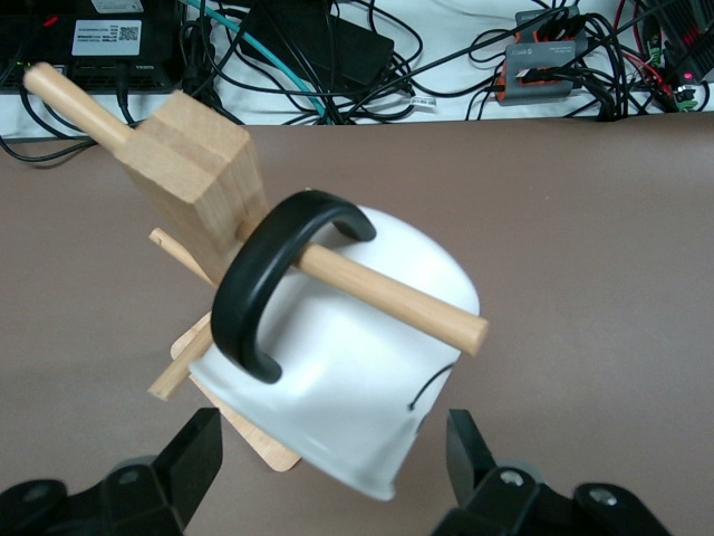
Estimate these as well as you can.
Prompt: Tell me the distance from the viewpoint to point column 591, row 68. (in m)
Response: 0.577 m

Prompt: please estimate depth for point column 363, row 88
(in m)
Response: 0.531 m

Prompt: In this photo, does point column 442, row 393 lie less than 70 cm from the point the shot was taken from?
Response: yes

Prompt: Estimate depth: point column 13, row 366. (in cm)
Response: 40.8 cm

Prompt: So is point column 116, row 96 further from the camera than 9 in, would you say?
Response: yes

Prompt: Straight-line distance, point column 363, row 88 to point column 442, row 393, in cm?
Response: 36.9 cm

